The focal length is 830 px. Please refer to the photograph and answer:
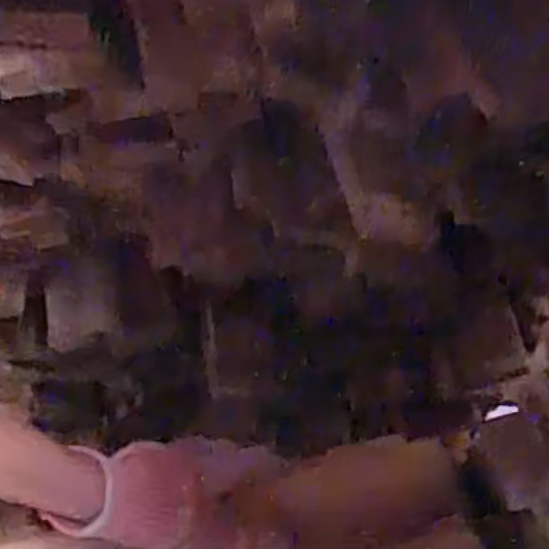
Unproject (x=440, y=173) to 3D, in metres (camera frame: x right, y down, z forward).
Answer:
(0.116, -0.068, 0.610)

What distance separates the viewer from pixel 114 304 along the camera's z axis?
27.25 inches

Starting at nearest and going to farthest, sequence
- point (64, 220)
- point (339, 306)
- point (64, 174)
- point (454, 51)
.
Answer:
point (454, 51), point (64, 174), point (64, 220), point (339, 306)

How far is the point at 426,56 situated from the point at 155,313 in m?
0.306

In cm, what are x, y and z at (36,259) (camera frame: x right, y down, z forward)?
(-18.9, -1.0, 65.6)

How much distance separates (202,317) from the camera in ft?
2.321

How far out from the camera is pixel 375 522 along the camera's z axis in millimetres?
551

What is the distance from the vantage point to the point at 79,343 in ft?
2.312

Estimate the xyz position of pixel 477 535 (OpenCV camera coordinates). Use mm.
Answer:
(136, 176, 543)

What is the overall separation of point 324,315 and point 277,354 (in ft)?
0.193

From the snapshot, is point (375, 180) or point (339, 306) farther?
point (339, 306)

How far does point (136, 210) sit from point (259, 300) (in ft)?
0.435

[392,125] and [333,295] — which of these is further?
[333,295]

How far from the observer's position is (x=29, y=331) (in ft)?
2.277

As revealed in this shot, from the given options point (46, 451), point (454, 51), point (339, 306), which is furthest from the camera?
point (339, 306)

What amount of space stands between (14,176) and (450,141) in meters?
0.294

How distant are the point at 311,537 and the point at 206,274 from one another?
0.783 ft

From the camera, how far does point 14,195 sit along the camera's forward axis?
24.16 inches

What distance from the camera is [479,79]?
1.777ft

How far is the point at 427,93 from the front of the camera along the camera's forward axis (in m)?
0.553

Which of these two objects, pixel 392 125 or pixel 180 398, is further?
pixel 180 398

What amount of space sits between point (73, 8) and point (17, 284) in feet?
0.902

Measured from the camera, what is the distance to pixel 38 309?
26.99 inches
